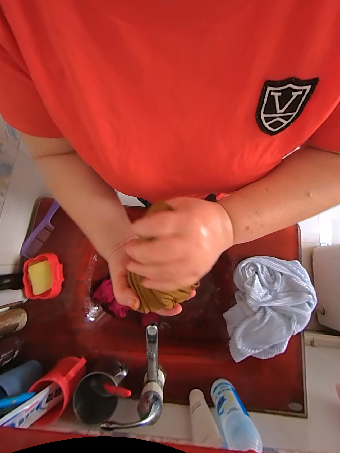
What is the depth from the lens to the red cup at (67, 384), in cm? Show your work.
Edges: (72, 356), (35, 425)
Physical span across the view ≈ 18.0 cm
Span in pixels = √((72 − 35)² + (425 − 356)²) = 78 px
Focal length ≈ 190 px
Distance from the camera = focal length × physical span / span in pixels = 190 × 18.0 / 78 = 43.8 cm
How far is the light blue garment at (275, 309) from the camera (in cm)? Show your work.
Edges: (269, 256), (269, 358)
Physical span across the view ≈ 27.5 cm
Span in pixels = 358 − 256 = 102 px
Distance from the camera = focal length × physical span / span in pixels = 190 × 27.5 / 102 = 51.2 cm
